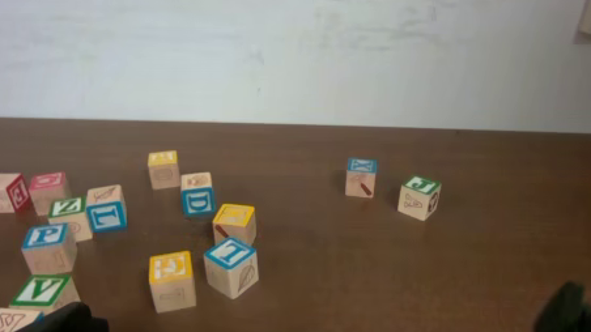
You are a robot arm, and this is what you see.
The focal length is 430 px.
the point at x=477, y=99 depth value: 0.610 m
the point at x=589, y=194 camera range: 0.472 m
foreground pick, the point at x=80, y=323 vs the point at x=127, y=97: The point at x=80, y=323
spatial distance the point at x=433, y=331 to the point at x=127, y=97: 0.533 m
